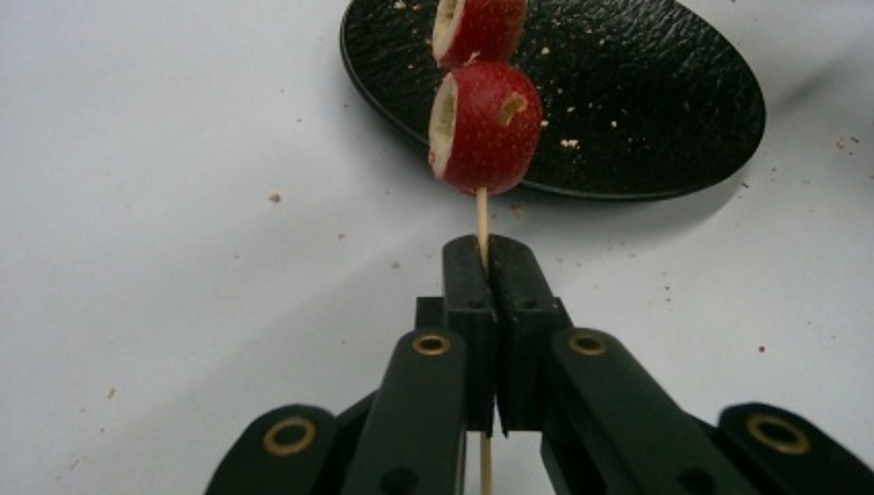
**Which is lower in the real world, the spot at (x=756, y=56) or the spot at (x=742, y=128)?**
spot at (x=756, y=56)

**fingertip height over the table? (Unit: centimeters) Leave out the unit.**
4.3

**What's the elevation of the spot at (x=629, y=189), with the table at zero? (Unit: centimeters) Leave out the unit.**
2.2

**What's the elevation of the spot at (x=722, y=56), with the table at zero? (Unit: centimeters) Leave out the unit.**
2.0

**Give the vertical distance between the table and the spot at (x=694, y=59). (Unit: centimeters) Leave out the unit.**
1.6

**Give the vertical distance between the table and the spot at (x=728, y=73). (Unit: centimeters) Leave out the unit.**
2.0

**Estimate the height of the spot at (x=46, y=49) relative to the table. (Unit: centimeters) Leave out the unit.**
0.0

